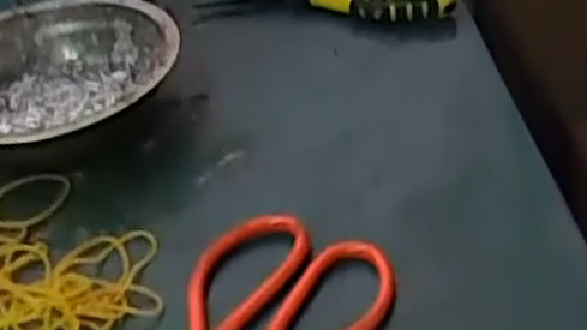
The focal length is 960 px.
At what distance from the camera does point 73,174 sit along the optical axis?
469mm

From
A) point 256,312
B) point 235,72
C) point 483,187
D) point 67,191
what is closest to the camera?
point 256,312

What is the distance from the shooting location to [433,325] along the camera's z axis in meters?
0.377

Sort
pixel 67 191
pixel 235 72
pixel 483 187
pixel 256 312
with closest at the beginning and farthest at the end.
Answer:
pixel 256 312 < pixel 483 187 < pixel 67 191 < pixel 235 72

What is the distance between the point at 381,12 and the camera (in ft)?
1.695

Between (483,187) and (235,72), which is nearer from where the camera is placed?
(483,187)

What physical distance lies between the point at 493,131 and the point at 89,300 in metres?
0.197

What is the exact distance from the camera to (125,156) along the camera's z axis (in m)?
0.473

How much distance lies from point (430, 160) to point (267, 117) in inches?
3.49

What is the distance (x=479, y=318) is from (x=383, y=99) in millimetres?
143

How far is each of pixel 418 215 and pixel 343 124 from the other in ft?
0.253

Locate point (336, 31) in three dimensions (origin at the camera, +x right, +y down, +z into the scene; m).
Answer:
(0.024, -0.073, 0.520)

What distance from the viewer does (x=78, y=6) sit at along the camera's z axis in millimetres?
520

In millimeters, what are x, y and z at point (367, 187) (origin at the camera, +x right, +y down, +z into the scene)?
(34, 10, 438)

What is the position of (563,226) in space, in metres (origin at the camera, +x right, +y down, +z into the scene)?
(0.113, 0.026, 0.395)

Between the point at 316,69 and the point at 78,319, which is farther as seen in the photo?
the point at 316,69

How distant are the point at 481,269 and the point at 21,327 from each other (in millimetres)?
188

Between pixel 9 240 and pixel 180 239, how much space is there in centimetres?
7.8

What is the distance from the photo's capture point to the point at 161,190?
1.519ft

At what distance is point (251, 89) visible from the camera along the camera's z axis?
1.633 feet

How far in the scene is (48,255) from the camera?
16.75 inches

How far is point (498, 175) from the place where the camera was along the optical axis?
0.423 metres

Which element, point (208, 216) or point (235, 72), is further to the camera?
point (235, 72)
